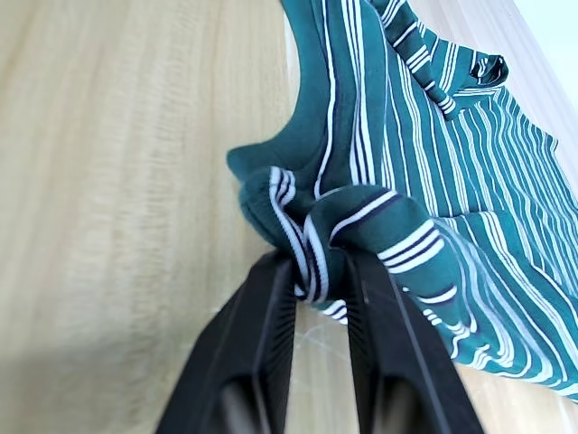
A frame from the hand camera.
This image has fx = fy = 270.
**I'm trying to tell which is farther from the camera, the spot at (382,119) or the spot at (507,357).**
spot at (382,119)

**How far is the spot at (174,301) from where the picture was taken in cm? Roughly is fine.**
9

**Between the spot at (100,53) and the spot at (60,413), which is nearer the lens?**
spot at (60,413)

